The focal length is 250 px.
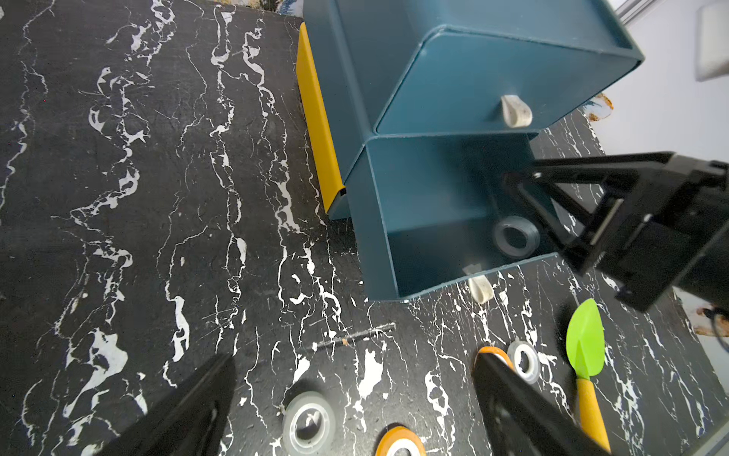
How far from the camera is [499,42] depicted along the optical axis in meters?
0.128

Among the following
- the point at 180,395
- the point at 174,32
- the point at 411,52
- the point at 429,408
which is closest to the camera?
the point at 180,395

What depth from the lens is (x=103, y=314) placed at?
0.712 feet

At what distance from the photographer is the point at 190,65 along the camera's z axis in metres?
0.313

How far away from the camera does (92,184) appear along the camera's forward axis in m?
0.243

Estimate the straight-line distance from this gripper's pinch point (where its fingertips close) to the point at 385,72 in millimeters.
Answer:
143

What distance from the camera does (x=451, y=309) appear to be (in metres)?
0.325

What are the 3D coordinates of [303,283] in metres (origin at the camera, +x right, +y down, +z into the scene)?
(-0.058, 0.062, 0.277)

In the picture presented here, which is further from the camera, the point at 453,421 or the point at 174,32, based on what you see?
the point at 174,32

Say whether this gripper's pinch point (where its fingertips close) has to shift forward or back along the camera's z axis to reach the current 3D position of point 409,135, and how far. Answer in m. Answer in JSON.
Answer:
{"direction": "forward", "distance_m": 0.089}

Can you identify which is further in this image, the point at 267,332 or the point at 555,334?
the point at 555,334

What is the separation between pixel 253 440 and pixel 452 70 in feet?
0.999

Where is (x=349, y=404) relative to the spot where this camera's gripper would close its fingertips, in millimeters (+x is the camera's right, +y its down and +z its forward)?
(-8, 120, 160)

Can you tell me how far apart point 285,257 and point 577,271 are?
25.4 centimetres

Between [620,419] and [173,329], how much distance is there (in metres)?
0.574

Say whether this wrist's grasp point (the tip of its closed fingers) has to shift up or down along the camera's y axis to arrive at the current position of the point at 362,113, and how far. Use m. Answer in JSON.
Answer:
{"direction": "up", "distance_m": 0.123}

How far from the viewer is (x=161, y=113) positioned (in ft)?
0.933

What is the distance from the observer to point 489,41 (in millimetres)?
125

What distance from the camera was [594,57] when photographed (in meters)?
0.160

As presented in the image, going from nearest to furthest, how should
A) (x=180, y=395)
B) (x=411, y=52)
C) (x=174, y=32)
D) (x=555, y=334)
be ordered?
(x=180, y=395) → (x=411, y=52) → (x=174, y=32) → (x=555, y=334)

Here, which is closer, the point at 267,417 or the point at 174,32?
the point at 267,417

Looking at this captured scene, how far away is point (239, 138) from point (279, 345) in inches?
8.79

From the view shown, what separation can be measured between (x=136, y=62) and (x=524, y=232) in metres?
0.457

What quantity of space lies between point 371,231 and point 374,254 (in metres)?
0.016

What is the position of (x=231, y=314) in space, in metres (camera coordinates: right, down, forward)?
(-0.121, 0.083, 0.247)

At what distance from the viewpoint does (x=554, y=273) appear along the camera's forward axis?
1.320 ft

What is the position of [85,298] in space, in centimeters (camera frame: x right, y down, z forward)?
(-23.0, 6.0, 21.6)
